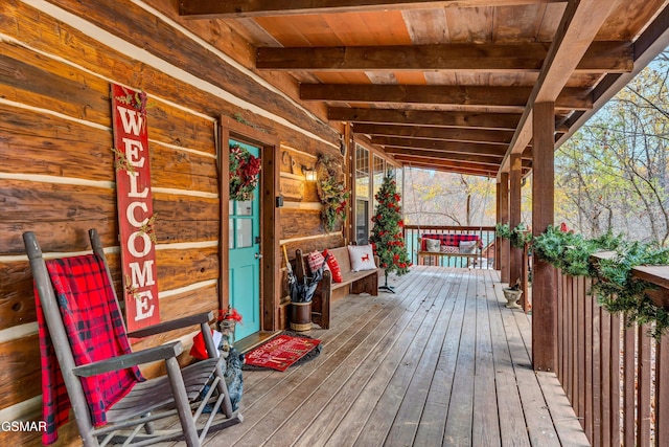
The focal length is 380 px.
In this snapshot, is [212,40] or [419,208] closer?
[212,40]

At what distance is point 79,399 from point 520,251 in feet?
18.6

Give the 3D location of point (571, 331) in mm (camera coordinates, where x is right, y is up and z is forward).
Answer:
(1582, -719, 2539)

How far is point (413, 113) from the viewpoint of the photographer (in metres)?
5.31

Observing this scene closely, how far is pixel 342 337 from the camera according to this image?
12.7 ft

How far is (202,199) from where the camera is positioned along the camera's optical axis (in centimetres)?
287

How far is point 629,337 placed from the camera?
1.55m

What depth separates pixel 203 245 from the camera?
9.53 feet

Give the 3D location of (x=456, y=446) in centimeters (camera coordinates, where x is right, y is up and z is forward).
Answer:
(65, -118, 202)

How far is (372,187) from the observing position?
7.81 metres

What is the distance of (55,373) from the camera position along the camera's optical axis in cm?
170

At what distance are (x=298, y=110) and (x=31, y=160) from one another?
124 inches

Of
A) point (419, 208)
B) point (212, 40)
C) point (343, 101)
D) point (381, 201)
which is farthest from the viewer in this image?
point (419, 208)

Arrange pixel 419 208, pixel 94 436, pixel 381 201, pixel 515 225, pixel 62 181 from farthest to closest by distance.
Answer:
1. pixel 419 208
2. pixel 381 201
3. pixel 515 225
4. pixel 62 181
5. pixel 94 436

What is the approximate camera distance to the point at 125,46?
2.22 meters

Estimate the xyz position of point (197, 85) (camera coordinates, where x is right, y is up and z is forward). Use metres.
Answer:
(-1.02, 1.02, 2.81)

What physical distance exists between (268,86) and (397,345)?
286 centimetres

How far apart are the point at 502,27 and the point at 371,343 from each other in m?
2.89

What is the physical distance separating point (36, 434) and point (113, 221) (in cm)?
107

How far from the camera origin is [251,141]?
3645 millimetres

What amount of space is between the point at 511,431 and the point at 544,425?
9.2 inches

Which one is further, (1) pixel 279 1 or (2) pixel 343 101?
(2) pixel 343 101

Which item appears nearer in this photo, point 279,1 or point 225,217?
point 279,1
